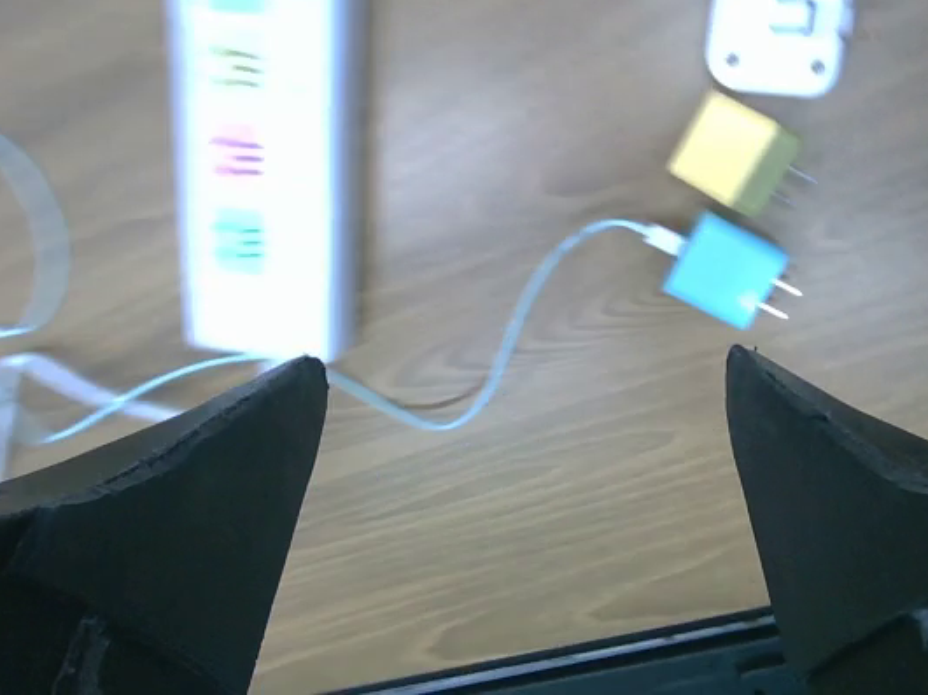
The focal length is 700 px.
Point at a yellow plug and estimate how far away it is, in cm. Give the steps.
Pixel: (736, 153)
Edge pixels: (688, 128), (781, 182)
Apparent size = √((781 − 688)² + (182 − 128)²) = 108 px
Actual size ≈ 4.9 cm
Distance = focal length × actual size / apparent size = 700 × 4.9 / 108 = 31.8 cm
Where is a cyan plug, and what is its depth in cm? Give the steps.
Pixel: (729, 273)
Edge pixels: (717, 317), (757, 237)
Apparent size = √((757 − 717)² + (317 − 237)²) = 89 px
Actual size ≈ 4.1 cm
Distance = focal length × actual size / apparent size = 700 × 4.1 / 89 = 32.2 cm
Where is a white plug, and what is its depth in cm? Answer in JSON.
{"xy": [785, 11], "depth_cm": 30.1}
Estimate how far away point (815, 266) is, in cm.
33.8
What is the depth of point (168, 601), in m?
0.088
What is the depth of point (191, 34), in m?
0.334
